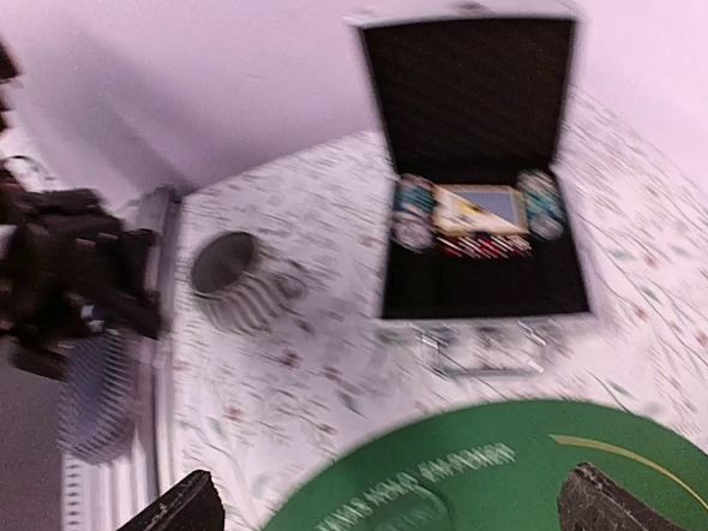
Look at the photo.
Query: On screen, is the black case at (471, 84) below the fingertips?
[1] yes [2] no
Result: [2] no
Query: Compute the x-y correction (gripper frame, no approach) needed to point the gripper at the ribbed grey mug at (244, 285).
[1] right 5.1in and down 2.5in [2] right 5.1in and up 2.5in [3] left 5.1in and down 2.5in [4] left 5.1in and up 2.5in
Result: [3] left 5.1in and down 2.5in
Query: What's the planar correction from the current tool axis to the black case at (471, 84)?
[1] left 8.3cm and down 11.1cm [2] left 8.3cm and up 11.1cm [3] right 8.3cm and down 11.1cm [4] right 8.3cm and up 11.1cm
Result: [4] right 8.3cm and up 11.1cm
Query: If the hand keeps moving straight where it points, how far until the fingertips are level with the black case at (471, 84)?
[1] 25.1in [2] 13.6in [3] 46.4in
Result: [2] 13.6in
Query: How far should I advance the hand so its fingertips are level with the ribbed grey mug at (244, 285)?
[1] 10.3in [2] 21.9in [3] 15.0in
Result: [1] 10.3in
